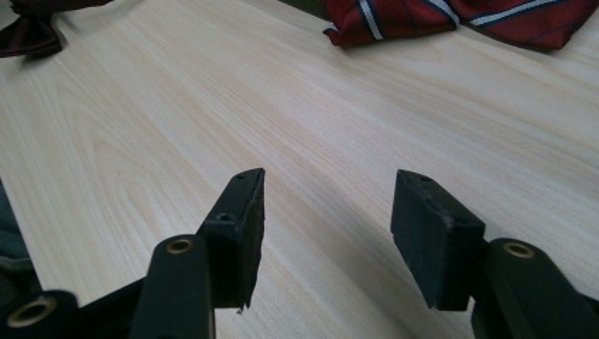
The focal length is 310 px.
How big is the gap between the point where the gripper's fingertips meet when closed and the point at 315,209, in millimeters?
37

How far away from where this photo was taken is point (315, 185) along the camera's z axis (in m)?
0.152

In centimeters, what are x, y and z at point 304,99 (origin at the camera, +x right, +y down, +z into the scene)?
(0.3, -4.0, 17.5)

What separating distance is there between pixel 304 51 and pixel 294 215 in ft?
0.343

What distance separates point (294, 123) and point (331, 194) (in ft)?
0.155

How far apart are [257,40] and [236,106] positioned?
5.3 cm

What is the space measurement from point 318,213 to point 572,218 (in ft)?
0.329

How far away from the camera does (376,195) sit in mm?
142

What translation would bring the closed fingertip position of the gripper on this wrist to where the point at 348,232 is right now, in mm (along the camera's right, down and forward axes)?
(13, 22, 26)

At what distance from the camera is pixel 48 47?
0.266m

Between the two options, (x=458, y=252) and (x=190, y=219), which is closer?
(x=458, y=252)

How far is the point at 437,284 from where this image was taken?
0.240 feet

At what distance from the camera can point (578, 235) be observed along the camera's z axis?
0.115 metres

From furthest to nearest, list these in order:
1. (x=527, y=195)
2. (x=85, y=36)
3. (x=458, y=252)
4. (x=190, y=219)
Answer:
(x=85, y=36), (x=190, y=219), (x=527, y=195), (x=458, y=252)

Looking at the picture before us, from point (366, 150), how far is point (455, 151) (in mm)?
40

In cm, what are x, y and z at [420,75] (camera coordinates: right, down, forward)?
(6.4, -4.9, 16.1)

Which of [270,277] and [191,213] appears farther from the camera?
[191,213]

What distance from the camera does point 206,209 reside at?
0.163 m

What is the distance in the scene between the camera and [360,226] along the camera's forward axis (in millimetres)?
138

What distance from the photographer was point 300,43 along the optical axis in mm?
195

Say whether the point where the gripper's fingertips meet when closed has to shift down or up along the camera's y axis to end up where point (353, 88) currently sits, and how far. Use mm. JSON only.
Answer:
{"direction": "up", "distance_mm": 51}

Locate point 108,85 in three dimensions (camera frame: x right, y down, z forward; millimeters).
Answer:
(-145, -64, 232)

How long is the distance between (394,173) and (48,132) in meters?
0.250

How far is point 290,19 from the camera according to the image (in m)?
0.206

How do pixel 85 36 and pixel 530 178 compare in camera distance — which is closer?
pixel 530 178

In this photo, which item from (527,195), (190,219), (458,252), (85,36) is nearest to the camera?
(458,252)

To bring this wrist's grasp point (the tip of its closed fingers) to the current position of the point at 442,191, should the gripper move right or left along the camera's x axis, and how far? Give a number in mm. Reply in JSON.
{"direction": "right", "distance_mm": 29}
